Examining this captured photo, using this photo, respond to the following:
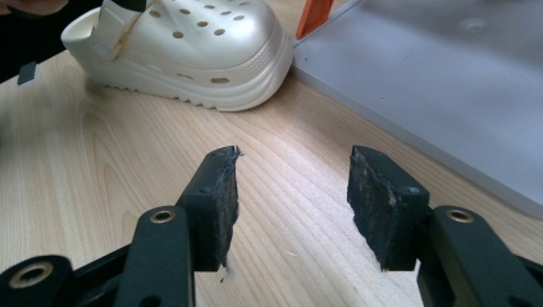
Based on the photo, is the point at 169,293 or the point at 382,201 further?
the point at 382,201

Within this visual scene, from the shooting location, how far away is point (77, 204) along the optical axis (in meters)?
0.225

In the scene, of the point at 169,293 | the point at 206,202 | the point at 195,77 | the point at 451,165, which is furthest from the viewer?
the point at 195,77

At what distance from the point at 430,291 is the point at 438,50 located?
226 mm

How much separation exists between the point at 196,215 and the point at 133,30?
215mm

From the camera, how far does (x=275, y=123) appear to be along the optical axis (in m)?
0.231

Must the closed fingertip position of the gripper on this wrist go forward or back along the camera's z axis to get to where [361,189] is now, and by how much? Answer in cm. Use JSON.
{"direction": "back", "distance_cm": 2.0}

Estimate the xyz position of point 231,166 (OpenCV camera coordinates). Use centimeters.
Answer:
(-1.2, 0.4, 8.7)

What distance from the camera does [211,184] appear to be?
0.247ft

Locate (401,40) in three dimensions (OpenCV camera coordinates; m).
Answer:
(0.117, -0.101, 0.247)

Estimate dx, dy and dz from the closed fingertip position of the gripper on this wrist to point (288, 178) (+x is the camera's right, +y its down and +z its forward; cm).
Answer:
(0.4, 1.1, 8.6)

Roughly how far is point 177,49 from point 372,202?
19.5cm

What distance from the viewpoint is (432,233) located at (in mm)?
68

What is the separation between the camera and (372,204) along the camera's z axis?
8.6 centimetres

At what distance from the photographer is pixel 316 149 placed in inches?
8.19

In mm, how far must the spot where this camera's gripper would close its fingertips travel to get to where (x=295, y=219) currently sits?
77

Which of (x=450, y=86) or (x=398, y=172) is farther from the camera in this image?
(x=450, y=86)

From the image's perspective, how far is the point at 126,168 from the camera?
23.7 cm

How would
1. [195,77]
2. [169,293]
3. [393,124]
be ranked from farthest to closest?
[195,77] → [393,124] → [169,293]

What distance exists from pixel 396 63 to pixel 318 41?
0.077 m

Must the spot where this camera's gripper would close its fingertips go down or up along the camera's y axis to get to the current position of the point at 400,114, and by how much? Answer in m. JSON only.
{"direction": "up", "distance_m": 0.035}

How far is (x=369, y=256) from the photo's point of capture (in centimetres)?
15.8

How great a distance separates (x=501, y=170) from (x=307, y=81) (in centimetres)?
15.3

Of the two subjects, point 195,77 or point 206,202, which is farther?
point 195,77

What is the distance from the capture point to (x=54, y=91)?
13.15 inches

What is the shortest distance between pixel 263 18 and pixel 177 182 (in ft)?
0.462

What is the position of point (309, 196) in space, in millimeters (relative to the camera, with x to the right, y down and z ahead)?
(26, 29, 187)
